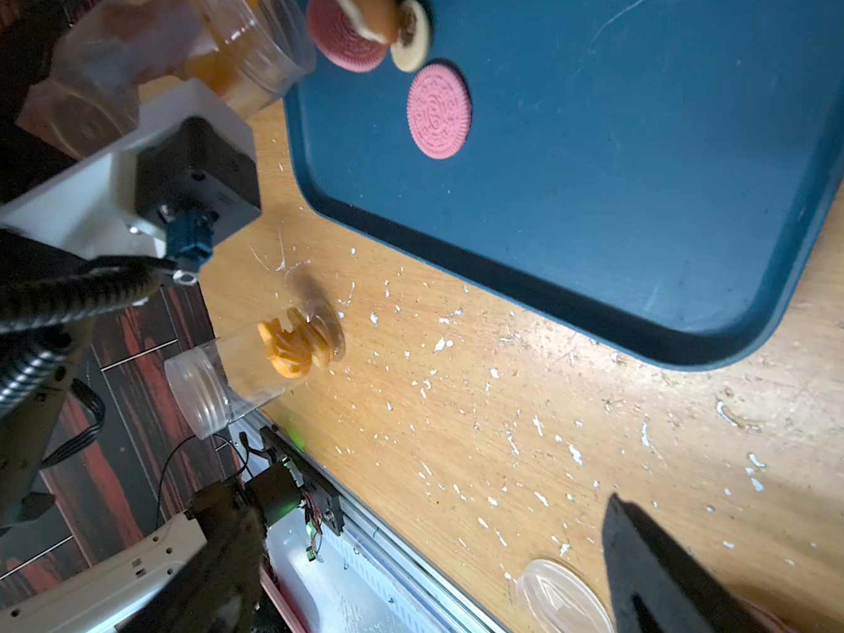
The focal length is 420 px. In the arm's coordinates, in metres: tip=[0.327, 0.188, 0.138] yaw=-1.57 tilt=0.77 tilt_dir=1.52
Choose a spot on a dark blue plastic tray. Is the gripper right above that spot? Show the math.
Dark blue plastic tray: pixel (665, 111)
Where the gripper would land: (643, 319)
Offset right in the picture ≈ -0.007 m, after correcting for the viewing angle (in raw pixels, the point is right of the landing spot)
Offset up in the picture ≈ 0.078 m
Picture right, in the arm's axes = (cos(yaw), sin(yaw)) = (cos(-1.57), sin(-1.57)) = (0.001, -1.000)
Picture up, in the arm's axes = (-sin(yaw), cos(yaw)) = (1.000, 0.001)
Move = offset right × picture right + offset up × picture up = -0.007 × (0.001, -1.000) + 0.078 × (1.000, 0.001) = (0.078, 0.007) m
Goal = tip + move = (0.327, 0.188) + (0.078, 0.007) = (0.405, 0.195) m
Length of the move = √(0.078² + 0.007²) = 0.078 m
Lined up (within 0.02 m)? 0.078 ≥ 0.02, so no
